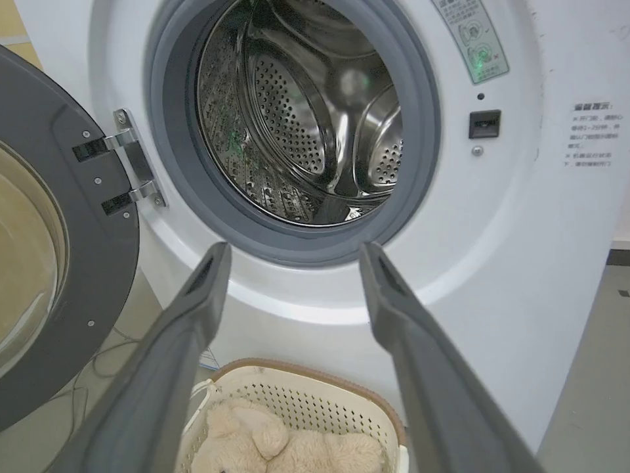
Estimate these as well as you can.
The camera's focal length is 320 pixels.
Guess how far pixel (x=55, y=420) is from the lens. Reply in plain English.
It's roughly 62.9 centimetres from the lens.
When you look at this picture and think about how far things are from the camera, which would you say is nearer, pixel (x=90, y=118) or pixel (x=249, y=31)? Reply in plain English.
Should be pixel (x=90, y=118).
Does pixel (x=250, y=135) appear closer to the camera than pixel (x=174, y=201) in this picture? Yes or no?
No.
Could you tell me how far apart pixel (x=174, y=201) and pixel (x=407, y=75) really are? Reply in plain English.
34.2 centimetres
